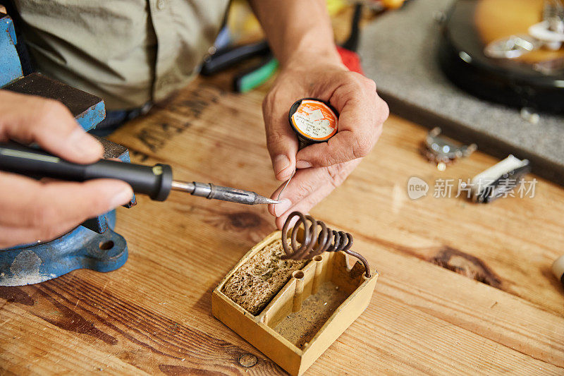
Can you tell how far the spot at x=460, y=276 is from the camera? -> 469 mm from the camera.
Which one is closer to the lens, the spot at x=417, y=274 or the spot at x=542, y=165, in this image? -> Pretty sure it's the spot at x=417, y=274.
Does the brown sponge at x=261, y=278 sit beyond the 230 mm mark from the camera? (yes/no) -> yes
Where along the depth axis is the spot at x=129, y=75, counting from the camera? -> Approximately 544 mm.
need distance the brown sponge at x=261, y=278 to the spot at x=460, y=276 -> Roughly 153 mm in a straight line.
